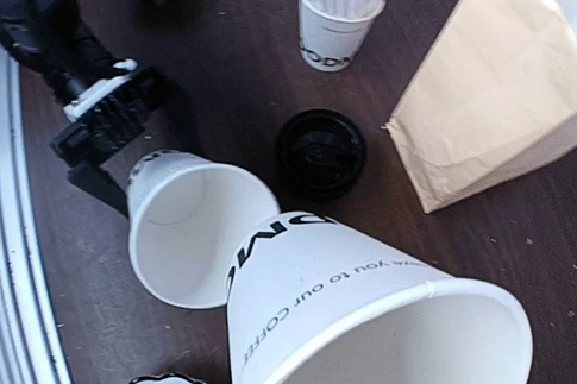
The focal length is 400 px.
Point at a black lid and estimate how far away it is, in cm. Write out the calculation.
Position in the image: (319, 144)
Endpoints: (276, 154), (365, 154)
Span in pixels = 365 − 276 = 89 px
Physical span ≈ 8.7 cm
Depth = focal length × physical span / span in pixels = 400 × 8.7 / 89 = 39.1 cm
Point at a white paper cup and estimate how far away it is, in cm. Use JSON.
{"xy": [388, 363], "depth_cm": 13.9}
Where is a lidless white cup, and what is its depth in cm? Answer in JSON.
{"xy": [330, 39], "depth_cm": 38.7}
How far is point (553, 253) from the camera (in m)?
0.383
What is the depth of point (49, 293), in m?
0.402
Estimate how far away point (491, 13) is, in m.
0.208
